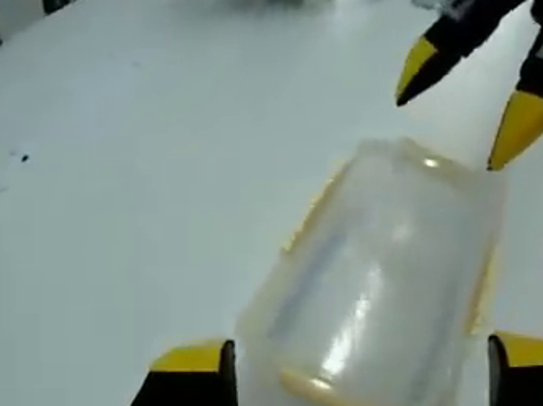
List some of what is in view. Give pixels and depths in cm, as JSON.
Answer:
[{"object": "white table", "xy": [111, 163], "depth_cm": 33.2}]

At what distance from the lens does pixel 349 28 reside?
516mm

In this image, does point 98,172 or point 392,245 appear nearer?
point 392,245

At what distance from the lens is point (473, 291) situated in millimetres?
229

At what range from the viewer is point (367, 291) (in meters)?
0.239

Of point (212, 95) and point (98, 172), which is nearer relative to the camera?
point (98, 172)

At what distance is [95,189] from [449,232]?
0.331 meters

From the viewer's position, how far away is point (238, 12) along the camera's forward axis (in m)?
0.568

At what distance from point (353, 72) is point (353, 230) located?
9.77 inches

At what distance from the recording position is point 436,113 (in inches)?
14.42

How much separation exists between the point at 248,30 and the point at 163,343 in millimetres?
471

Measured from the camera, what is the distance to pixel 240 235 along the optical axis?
0.275 metres

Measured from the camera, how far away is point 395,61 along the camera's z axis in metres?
0.446

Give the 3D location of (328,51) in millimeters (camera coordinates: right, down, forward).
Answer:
(74, -218, 462)

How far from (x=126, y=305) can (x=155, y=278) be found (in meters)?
0.033

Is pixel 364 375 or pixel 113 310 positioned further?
pixel 113 310

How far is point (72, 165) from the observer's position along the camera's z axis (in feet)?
1.098

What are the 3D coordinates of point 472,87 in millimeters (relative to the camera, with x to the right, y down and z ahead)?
(275, -164, 405)
